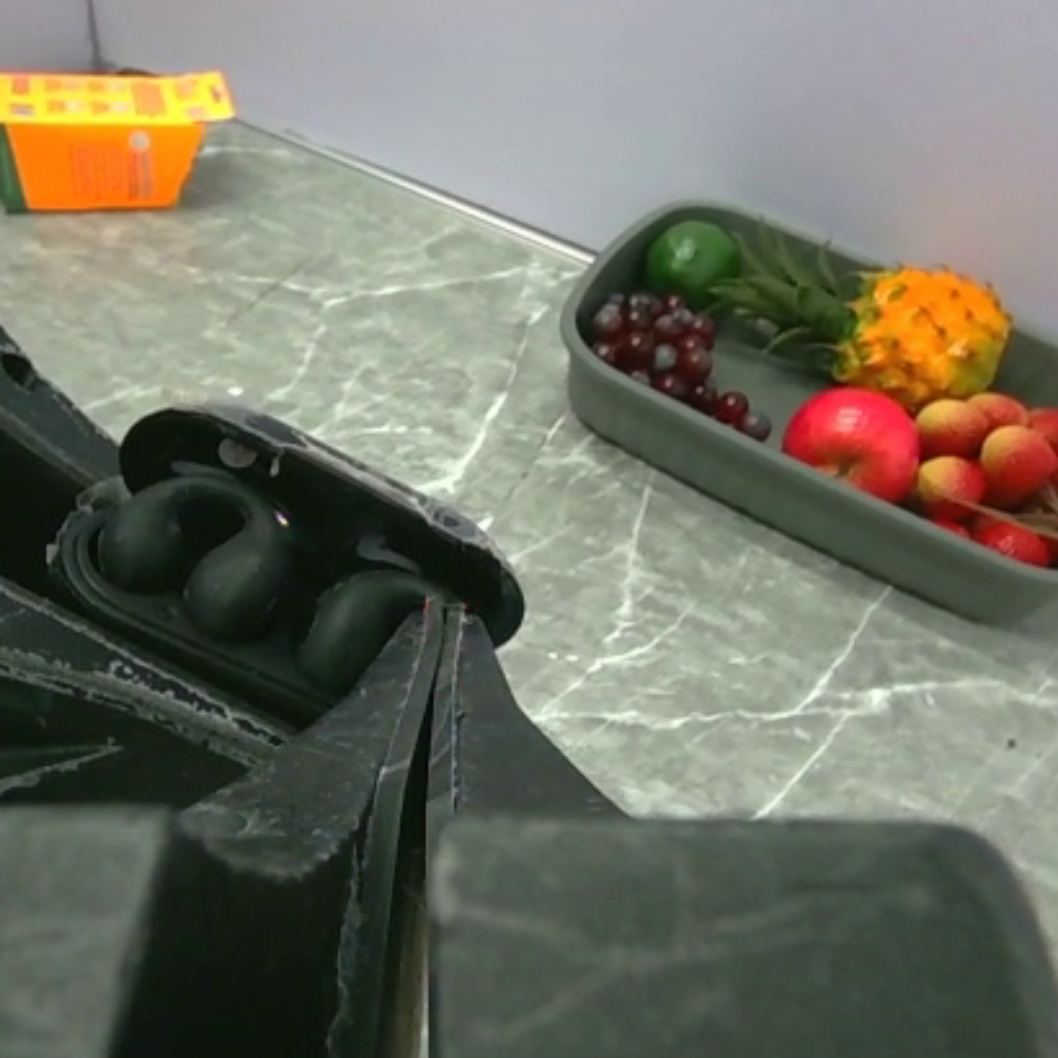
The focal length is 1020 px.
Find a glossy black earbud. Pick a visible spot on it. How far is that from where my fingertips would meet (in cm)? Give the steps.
Where the fingertips would meet: at (442, 639), depth ≈ 14.9 cm
Glossy black earbud: at (365, 607), depth ≈ 14.8 cm
Ahead = object depth - fingertip depth = 14.8 - 14.9 = -0.1 cm
Right of the fingertips ≈ -1.1 cm
Down from the fingertips ≈ -0.5 cm
Total distance = √(ahead² + right² + down²) = √((-0.1)² + (-1.1)² + (-0.5)²) = 1.2 cm
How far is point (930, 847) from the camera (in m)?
0.033
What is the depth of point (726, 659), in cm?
54.1
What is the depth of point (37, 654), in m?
0.128
